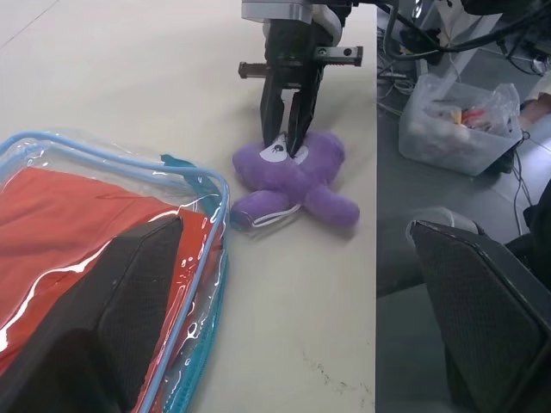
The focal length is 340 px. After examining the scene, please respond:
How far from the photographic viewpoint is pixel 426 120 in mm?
1071

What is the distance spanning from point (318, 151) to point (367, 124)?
10.2 cm

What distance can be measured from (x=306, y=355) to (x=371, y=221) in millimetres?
123

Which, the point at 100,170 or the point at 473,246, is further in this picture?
the point at 100,170

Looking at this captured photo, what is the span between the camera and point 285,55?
10.40 inches

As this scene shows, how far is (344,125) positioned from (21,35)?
1.321 feet

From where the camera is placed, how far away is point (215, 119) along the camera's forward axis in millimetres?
335

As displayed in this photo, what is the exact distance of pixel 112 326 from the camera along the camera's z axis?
6.0 centimetres

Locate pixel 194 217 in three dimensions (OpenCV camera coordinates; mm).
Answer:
(-58, 6, 246)

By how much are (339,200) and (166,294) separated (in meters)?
0.20

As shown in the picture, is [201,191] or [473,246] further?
[201,191]

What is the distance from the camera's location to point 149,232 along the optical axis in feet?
0.26

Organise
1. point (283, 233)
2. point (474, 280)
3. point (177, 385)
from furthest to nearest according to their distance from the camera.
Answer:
point (283, 233) > point (177, 385) > point (474, 280)

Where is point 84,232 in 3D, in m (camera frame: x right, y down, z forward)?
(-0.132, 0.017, 0.235)

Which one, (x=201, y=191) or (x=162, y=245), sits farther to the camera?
(x=201, y=191)

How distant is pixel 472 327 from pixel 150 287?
71 mm

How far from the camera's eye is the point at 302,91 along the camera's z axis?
0.920 feet

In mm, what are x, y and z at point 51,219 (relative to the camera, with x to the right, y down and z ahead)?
(-159, 8, 240)

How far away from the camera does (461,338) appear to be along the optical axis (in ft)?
0.25

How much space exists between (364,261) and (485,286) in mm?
200

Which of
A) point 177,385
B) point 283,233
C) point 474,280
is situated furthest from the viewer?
point 283,233

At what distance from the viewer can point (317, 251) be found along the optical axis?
0.869ft

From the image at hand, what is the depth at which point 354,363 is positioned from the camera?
22.5 cm
